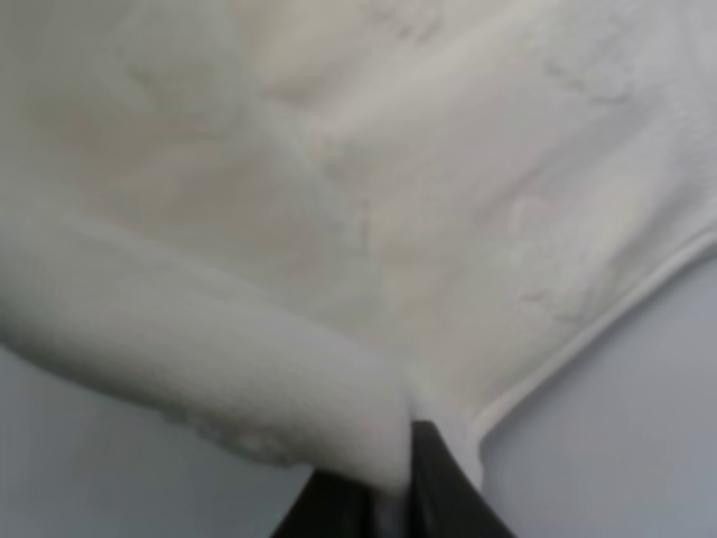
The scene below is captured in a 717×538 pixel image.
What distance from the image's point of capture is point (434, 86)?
0.201 meters

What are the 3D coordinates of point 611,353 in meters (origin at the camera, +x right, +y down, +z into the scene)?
(0.080, 0.026, 0.220)

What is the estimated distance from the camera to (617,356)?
0.726 feet

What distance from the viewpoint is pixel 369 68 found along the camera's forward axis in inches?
7.82

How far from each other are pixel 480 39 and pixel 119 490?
16.3 cm

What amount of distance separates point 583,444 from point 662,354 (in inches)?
1.55

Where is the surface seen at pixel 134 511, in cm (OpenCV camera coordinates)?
(-6.1, 6.5, 18.7)

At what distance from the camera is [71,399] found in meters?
0.181

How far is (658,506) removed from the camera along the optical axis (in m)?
0.233

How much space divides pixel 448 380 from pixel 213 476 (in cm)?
7.4

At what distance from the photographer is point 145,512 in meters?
0.188

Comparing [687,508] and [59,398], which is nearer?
[59,398]

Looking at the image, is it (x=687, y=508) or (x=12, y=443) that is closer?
(x=12, y=443)

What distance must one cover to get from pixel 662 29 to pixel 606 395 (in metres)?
0.116

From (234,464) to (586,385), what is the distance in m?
0.112

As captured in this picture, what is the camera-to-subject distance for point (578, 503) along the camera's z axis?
22.6 centimetres

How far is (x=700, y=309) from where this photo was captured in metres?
0.227

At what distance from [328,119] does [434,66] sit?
0.114ft

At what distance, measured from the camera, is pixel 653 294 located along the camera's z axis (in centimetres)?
22.1

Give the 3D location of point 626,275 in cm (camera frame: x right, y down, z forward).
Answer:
(8.4, 0.1, 21.7)
